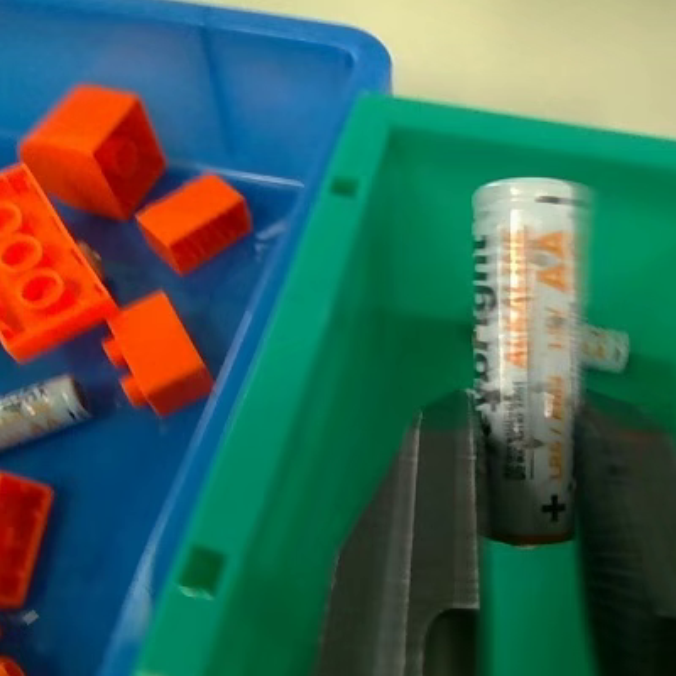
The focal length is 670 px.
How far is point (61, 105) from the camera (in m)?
0.227
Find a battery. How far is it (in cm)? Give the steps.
Pixel: (531, 355)
Opposite edges: (530, 178), (530, 543)
Apparent size = 543 - 178 = 365 px
Physical size ≈ 4.8 cm
Distance = focal length × physical size / apparent size = 670 × 4.8 / 365 = 8.8 cm
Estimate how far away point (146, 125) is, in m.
0.235
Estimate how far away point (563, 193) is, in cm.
9.0
